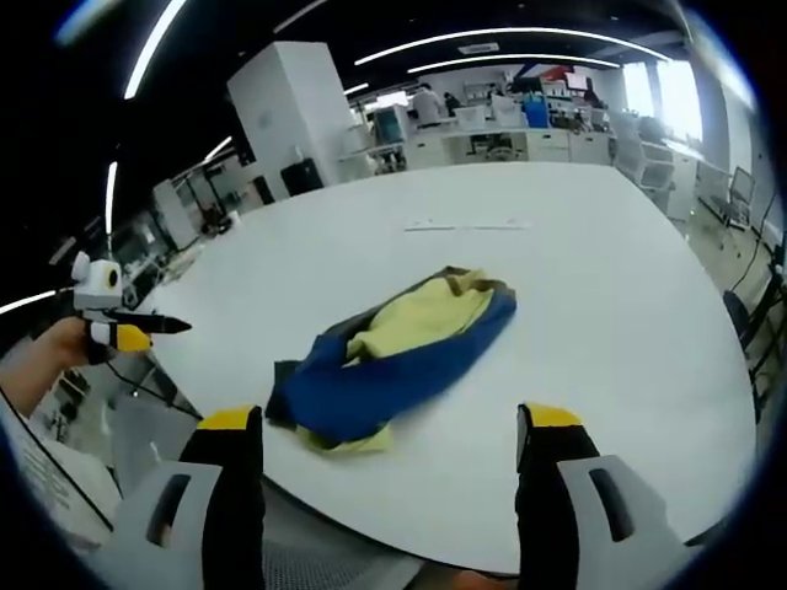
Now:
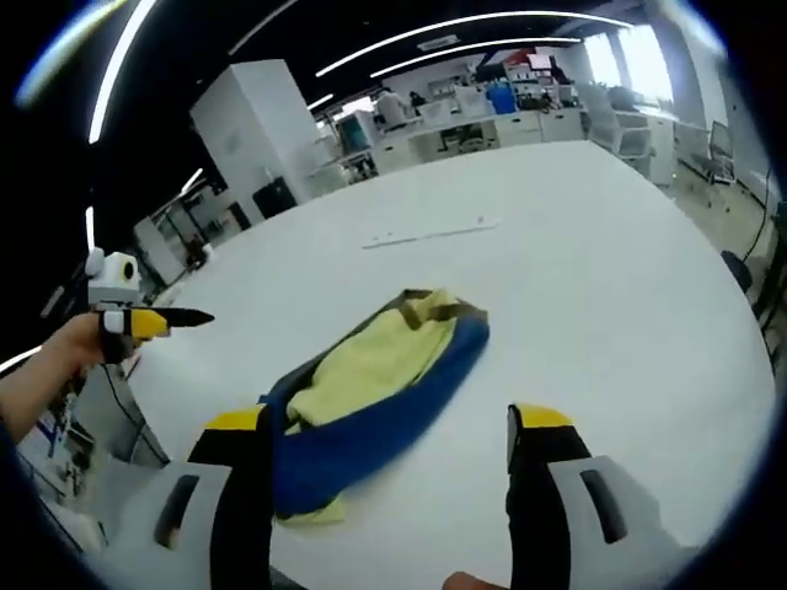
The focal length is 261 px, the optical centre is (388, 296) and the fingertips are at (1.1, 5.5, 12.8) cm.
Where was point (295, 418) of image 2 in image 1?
[356, 352]
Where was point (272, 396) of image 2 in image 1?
[326, 341]
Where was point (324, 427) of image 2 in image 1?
[383, 359]
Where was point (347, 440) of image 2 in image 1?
[397, 375]
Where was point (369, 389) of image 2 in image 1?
[422, 333]
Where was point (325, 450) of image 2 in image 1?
[375, 383]
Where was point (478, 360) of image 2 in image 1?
[508, 325]
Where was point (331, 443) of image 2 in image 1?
[382, 377]
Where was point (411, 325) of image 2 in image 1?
[454, 292]
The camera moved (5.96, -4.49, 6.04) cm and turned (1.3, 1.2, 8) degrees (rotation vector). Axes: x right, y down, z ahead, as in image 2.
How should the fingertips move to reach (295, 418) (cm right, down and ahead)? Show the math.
Same point in image 1: (356, 352)
Lens distortion: too large to triangulate
Estimated depth ≈ 23.2 cm
Right of the camera ≈ -9.4 cm
Down from the camera ≈ 12.4 cm
From the fingertips = (right, down, depth) - fingertips = (-9.4, 12.4, 23.2) - (1.1, 5.5, 12.8) = (-10.5, 6.9, 10.4) cm
Is that point where the fingertips would close? no
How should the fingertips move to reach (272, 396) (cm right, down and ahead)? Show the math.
Same point in image 1: (326, 341)
Lens distortion: too large to triangulate
Estimated depth ≈ 26.4 cm
Right of the camera ≈ -13.4 cm
Down from the camera ≈ 11.6 cm
From the fingertips = (right, down, depth) - fingertips = (-13.4, 11.6, 26.4) - (1.1, 5.5, 12.8) = (-14.5, 6.1, 13.6) cm
Is that point where the fingertips would close? no
